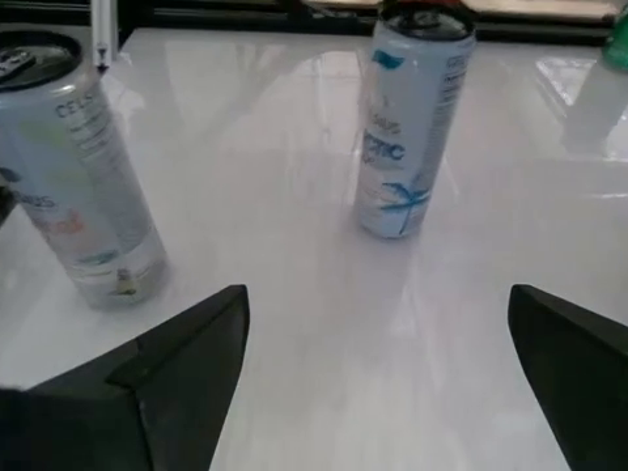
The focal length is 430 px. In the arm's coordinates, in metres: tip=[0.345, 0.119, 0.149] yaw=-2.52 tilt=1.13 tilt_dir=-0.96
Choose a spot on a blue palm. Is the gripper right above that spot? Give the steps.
Blue palm: pixel (408, 198)
Where the gripper would land: below the image
Gap right in the image ≈ 0.037 m
Gap up in the image ≈ 0.162 m
Image right, in the arm's axes = (cos(yaw), sin(yaw)) = (cos(-2.52), sin(-2.52)) = (-0.813, -0.582)
Image up, in the arm's axes = (-sin(yaw), cos(yaw)) = (0.582, -0.813)
Move = gap right × image right + gap up × image up = 0.037 × (-0.813, -0.582) + 0.162 × (0.582, -0.813) = (0.064, -0.153) m
Target = tip + move = (0.345, 0.119) + (0.064, -0.153) = (0.409, -0.034) m
Length of the move = √(0.064² + (-0.153)²) = 0.166 m
Lined up (within 0.02 m)? 0.166 ≥ 0.02, so no
